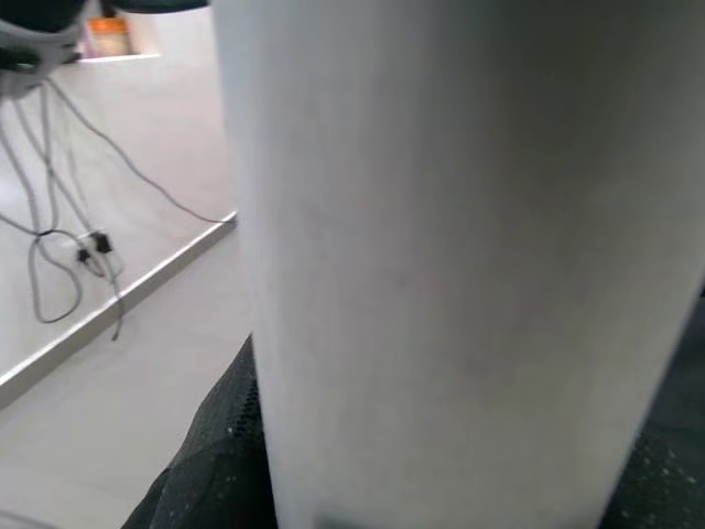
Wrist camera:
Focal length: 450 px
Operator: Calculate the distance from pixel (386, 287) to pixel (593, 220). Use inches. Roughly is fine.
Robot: approx. 1 in
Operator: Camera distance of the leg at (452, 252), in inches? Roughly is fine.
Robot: approx. 2 in
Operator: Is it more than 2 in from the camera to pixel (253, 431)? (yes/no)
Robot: yes
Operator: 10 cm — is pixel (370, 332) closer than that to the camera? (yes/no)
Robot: yes
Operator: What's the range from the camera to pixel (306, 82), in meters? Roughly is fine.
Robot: approx. 0.04 m
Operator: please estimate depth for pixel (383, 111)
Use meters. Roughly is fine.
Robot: approx. 0.04 m
